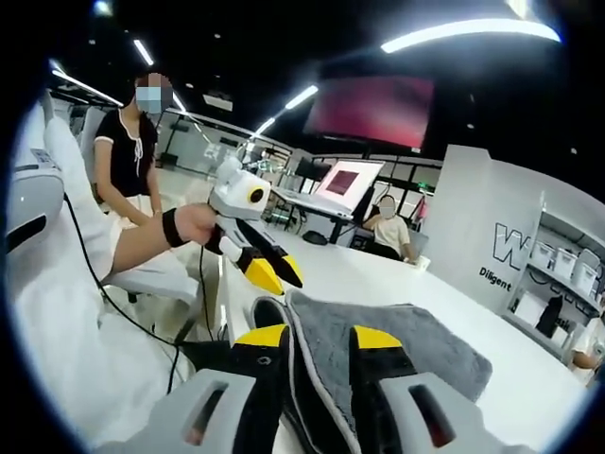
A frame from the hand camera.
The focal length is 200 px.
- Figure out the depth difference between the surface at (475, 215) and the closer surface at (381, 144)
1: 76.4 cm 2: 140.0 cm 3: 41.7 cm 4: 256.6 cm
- 2
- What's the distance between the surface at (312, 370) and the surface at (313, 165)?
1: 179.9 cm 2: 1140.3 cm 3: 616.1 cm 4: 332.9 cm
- 4
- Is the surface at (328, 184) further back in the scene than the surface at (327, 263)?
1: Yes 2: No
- 1
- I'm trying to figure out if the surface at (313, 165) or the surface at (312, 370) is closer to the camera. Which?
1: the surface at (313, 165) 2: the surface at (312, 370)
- 2
